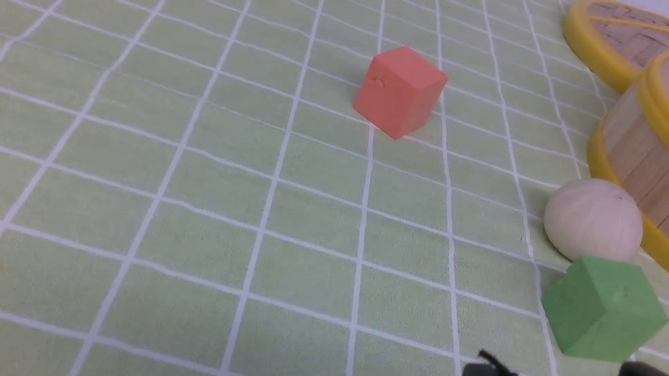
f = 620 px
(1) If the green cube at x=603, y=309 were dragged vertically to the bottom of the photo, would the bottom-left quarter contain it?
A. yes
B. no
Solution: B.
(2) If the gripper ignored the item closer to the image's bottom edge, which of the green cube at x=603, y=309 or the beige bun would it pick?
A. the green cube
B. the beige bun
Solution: B.
